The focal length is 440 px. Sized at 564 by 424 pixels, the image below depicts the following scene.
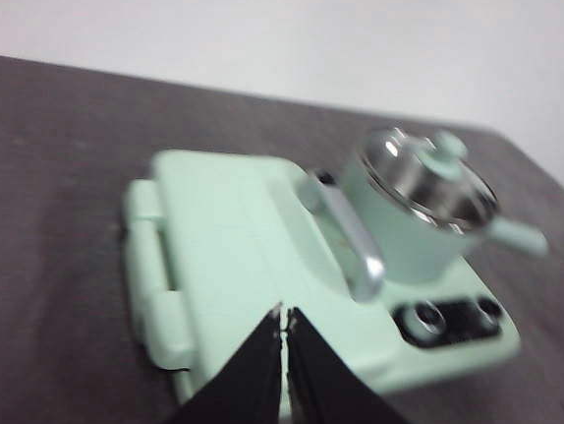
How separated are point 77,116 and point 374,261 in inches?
16.82

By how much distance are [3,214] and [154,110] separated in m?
0.280

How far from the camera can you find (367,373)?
32.9cm

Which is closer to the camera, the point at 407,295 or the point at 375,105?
the point at 407,295

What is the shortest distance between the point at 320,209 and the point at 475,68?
0.710m

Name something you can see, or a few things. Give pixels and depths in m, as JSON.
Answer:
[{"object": "griddle plate", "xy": [229, 260], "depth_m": 0.352}]

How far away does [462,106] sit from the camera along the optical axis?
101.3cm

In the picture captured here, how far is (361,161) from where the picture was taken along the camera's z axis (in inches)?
17.13

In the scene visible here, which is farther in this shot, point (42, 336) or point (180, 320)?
point (42, 336)

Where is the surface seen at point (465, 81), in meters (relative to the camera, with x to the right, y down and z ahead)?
(0.393, -0.280, 0.962)

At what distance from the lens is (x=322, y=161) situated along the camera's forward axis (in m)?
0.695

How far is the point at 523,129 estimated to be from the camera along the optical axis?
115.7 centimetres

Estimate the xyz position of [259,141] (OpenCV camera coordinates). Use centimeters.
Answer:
(-3.4, -10.7, 67.7)

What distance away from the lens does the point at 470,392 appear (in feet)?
1.471

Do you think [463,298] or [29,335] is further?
[463,298]

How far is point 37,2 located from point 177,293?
1.606 feet

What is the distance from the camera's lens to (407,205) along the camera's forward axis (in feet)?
1.304

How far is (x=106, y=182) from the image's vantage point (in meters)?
0.498
